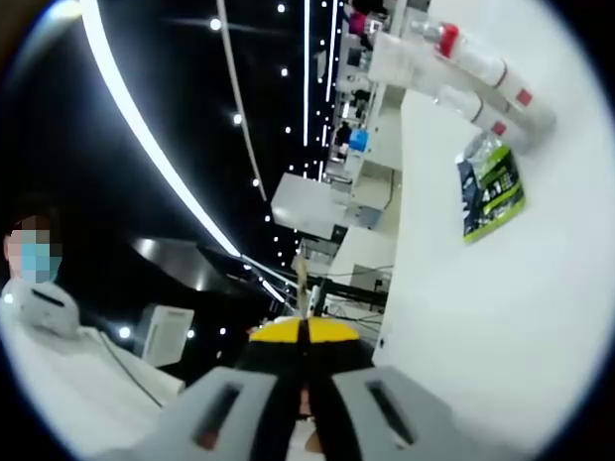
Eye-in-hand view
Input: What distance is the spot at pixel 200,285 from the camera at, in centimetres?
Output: 88 centimetres
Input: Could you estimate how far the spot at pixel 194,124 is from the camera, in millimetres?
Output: 2163 millimetres
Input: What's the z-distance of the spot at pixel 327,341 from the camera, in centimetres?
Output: 8 centimetres
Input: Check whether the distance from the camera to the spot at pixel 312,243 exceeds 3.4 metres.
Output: yes
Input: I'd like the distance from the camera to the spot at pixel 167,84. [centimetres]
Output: 146 centimetres
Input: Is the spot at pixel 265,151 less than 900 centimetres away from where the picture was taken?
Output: yes
